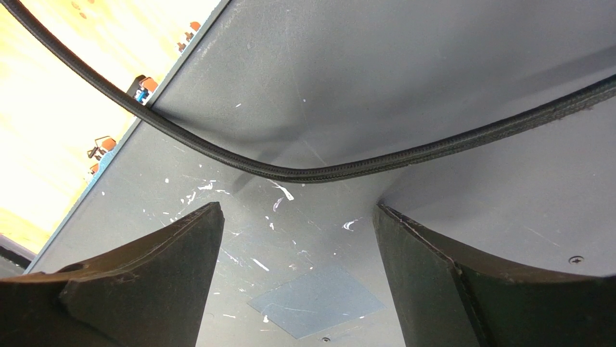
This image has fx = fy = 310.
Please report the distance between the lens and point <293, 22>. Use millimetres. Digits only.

110

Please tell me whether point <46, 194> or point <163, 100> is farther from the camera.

point <46, 194>

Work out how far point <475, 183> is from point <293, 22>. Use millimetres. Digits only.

99

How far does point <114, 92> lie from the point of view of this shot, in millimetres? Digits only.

145

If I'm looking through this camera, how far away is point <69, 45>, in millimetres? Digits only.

177

